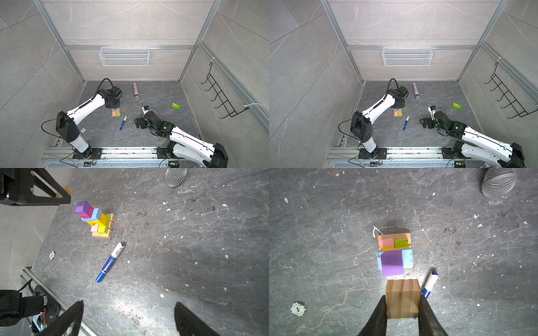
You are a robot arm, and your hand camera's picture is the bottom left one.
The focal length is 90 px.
Determine the lateral and vertical displacement of the end effector required to align it with the cube at (67, 191) in the gripper's frame.
Shift 4.8 inches to the left and 4.2 inches up.
Report the yellow arch at (102, 221)'s offset above or below the gripper's aim line in the tool frame.
It's 1.6 inches up.
whats the distance gripper tips -> the blue-and-white marker pen at (110, 262)
The blue-and-white marker pen at (110, 262) is 7.2 inches away.
From the tips of the fingers, how far forward along the approach axis is the cube at (67, 191)?
About 6.5 inches along the axis.
Which way should the end effector shift to line up with the yellow arch at (102, 221), left or right?
Left, I think.
